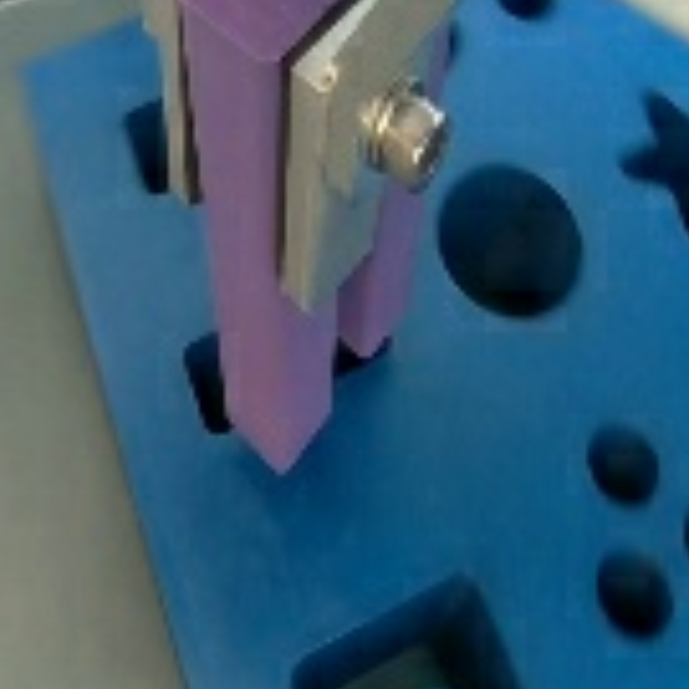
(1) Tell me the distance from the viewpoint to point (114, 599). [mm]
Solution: Somewhere near 240 millimetres.
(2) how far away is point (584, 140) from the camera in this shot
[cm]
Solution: 26.7 centimetres from the camera.
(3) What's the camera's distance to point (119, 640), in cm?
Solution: That's 23.5 centimetres.
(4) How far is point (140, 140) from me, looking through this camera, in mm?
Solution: Maybe 263 millimetres.
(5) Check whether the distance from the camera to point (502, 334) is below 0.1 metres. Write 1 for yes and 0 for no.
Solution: 0
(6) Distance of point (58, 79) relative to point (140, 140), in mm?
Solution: Around 31 millimetres, point to point.
